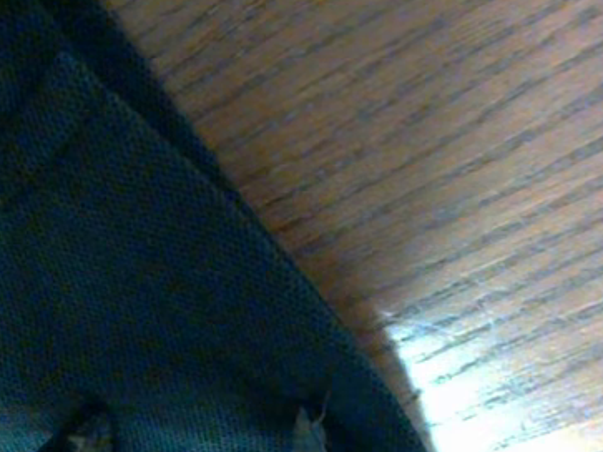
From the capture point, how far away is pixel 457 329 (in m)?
0.092

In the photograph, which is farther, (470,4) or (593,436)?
(593,436)

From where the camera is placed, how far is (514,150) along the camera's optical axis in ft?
0.277

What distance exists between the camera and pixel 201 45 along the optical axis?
0.077m

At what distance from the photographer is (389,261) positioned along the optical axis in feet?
0.289

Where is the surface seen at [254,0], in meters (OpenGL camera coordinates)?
(-0.007, 0.031, -0.076)

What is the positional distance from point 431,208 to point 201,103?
0.038 metres

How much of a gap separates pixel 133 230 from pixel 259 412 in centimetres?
3.8

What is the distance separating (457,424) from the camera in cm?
9.7

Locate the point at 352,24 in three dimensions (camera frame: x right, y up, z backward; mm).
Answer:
(7, 28, -78)

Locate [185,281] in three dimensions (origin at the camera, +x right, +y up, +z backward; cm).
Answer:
(-1.9, -0.9, -8.7)

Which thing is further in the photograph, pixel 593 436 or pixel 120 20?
pixel 593 436

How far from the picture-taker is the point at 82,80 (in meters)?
0.078

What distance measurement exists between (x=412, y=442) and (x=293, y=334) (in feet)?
0.091

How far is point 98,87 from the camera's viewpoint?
78mm

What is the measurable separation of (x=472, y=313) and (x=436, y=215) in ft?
0.059

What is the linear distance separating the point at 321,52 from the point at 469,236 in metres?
0.036

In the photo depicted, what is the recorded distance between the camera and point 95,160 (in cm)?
8.2

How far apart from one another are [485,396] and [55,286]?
76mm

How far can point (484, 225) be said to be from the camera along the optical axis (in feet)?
0.287
